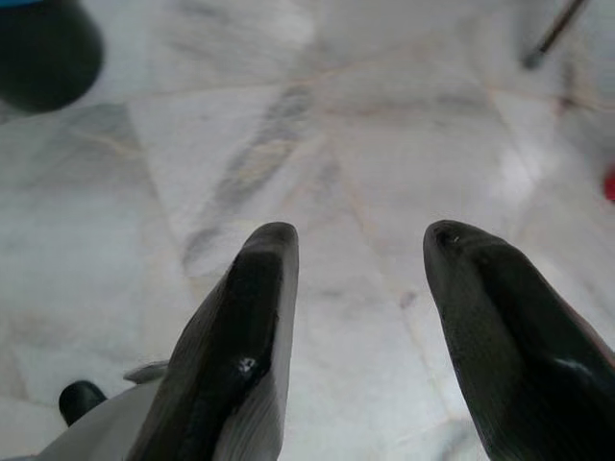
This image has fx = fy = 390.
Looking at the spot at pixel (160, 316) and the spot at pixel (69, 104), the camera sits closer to the spot at pixel (160, 316).
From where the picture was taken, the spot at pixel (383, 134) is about 74.8 cm away.
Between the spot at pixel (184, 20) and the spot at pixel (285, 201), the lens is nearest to the spot at pixel (285, 201).
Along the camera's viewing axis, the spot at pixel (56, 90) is 78.7 cm out.
